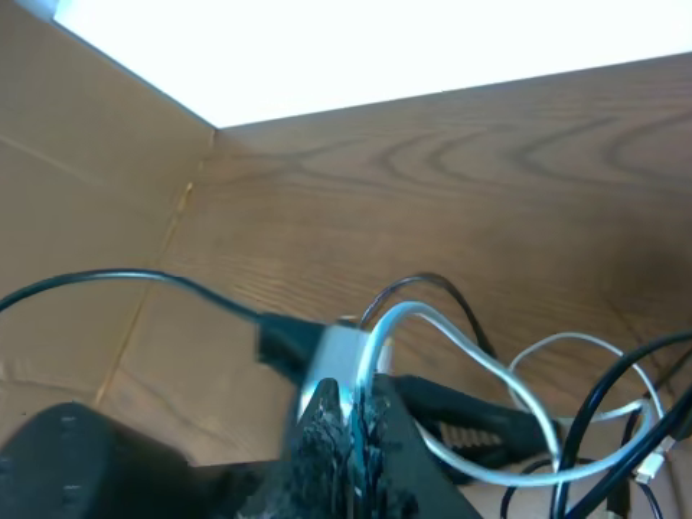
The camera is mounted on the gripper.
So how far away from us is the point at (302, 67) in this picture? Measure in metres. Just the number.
0.69
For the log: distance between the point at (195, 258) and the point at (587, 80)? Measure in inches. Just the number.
28
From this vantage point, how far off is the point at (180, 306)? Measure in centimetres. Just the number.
86
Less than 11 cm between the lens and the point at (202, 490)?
no
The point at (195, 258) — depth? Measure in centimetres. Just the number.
89
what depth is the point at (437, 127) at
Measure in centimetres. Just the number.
61
